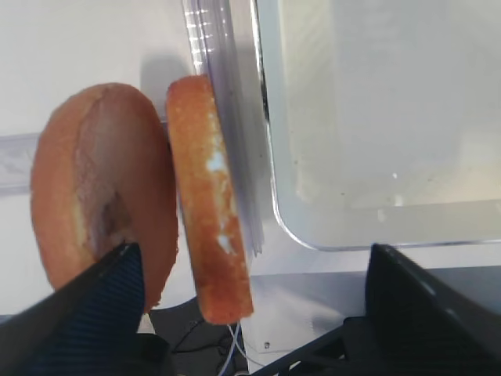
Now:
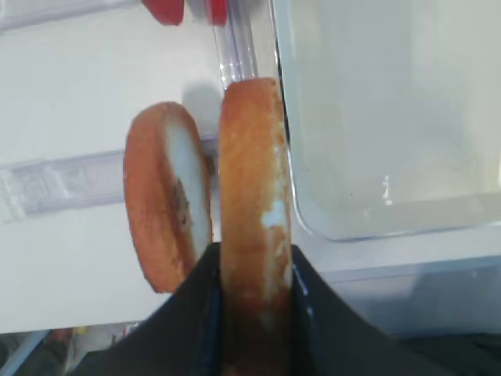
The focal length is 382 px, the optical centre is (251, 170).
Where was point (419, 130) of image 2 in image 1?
[433, 123]
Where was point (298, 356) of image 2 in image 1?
on the gripper
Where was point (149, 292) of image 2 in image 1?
hidden
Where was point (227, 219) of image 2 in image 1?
moved
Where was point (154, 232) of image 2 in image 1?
[73, 268]
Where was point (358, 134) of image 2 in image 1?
[357, 124]
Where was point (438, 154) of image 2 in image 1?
[454, 153]
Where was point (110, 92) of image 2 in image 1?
[52, 58]
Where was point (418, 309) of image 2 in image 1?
hidden
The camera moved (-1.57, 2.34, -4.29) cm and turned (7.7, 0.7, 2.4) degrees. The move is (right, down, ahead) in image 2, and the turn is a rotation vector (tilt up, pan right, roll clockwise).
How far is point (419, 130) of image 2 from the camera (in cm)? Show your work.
Match in image 1: (433, 123)
Lens distortion: small
Without the rotation = (433, 123) rotated by (-7.7, -0.7, -2.4) degrees = (425, 167)
Disparity in y = 167 − 130 = 37 px
Pixels from centre = 167 − 170 = -3 px
Depth = (focal length × move down − pixels from centre × move ahead) ÷ disparity = (382 × 2.34 − (-3) × (-4.29)) ÷ 37 = (893.88 − 12.87) ÷ 37 = 881.01 ÷ 37 = 23.8 cm
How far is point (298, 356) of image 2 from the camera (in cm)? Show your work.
Match in image 1: it moves with the camera, so can't triangulate
Depth by eye ≈ 8.0 cm
